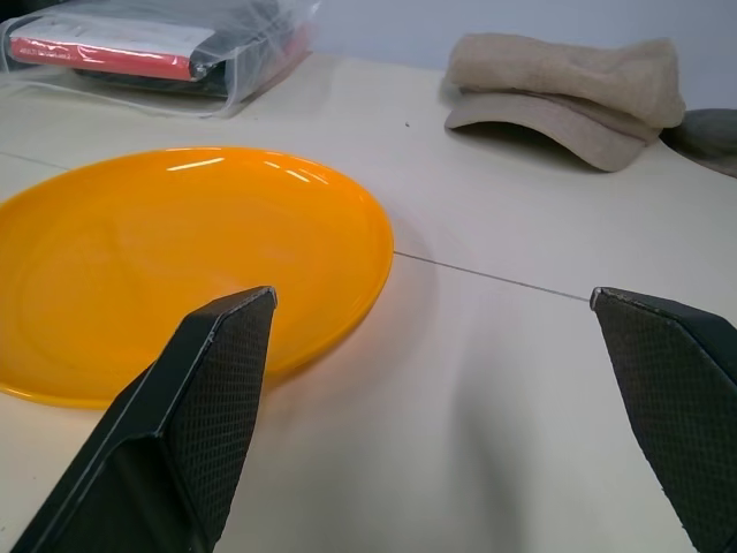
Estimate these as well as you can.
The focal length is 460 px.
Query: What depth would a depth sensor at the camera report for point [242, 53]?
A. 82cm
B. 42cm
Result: B.
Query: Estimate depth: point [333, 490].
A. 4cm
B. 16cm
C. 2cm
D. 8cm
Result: B.
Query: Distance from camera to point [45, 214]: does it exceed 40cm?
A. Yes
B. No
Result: B.
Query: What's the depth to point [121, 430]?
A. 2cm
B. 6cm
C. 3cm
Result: B.
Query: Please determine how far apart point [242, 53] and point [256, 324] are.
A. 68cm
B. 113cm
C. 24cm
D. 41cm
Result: D.
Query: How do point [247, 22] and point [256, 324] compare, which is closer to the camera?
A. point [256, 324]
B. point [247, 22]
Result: A.
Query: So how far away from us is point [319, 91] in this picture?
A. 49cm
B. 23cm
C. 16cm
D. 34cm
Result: A.
